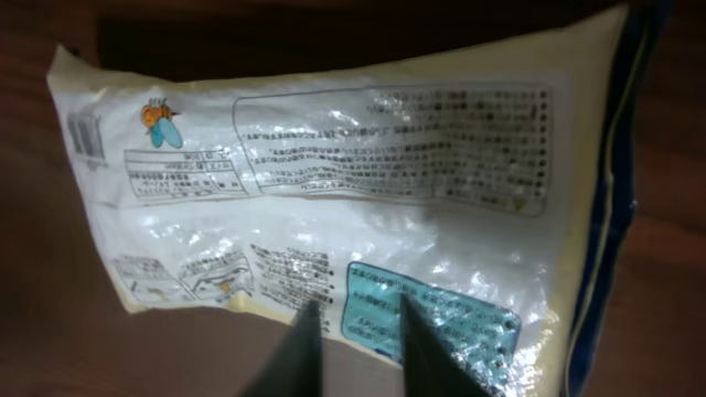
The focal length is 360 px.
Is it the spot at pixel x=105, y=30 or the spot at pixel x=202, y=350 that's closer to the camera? The spot at pixel x=105, y=30
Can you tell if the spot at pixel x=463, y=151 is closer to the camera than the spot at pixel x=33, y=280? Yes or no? Yes
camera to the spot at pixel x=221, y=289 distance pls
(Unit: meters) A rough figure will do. 0.15m
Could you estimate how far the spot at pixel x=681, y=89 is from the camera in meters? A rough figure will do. 0.11m
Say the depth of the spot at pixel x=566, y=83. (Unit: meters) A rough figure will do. 0.08m
